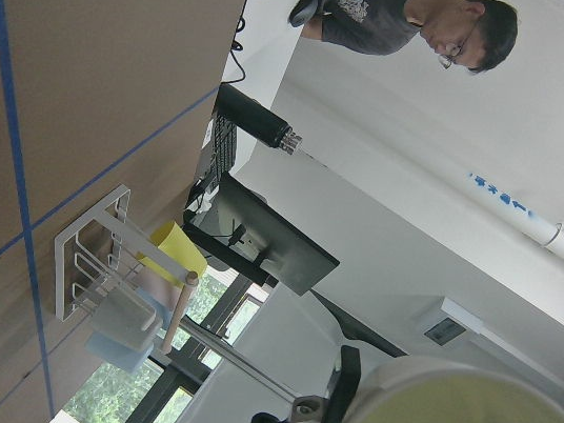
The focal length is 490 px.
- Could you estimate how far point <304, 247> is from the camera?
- 1.05m
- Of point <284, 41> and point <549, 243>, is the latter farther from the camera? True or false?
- True
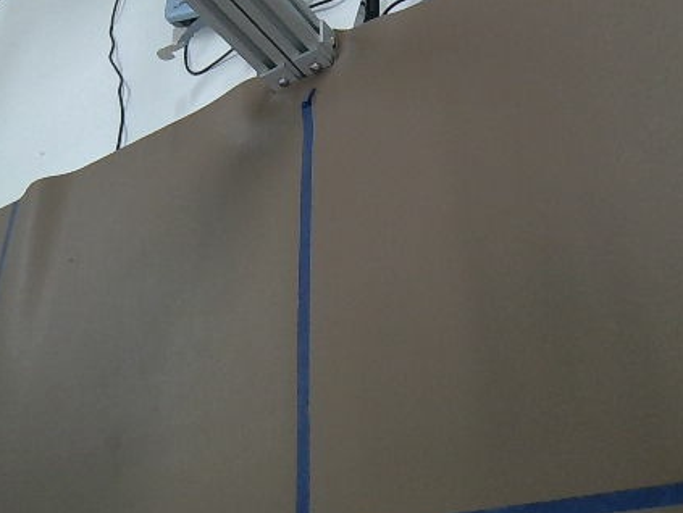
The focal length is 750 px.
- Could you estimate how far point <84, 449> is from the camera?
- 0.59m
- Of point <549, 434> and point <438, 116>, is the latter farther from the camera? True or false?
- True
